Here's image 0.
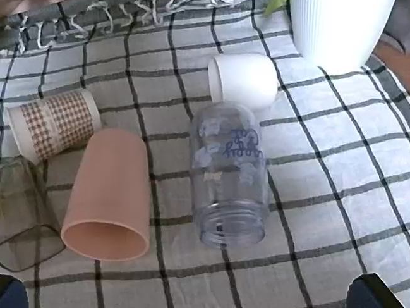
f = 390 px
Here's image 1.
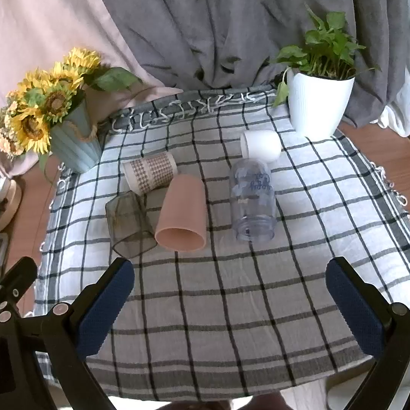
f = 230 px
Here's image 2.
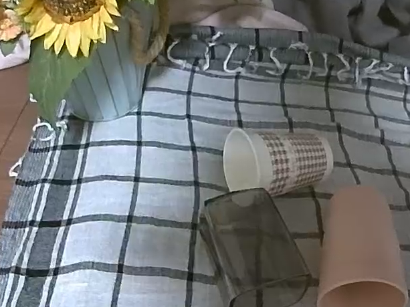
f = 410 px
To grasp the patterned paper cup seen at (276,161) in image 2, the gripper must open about 61 mm.
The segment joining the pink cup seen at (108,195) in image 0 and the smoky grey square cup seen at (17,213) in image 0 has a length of 87 mm.
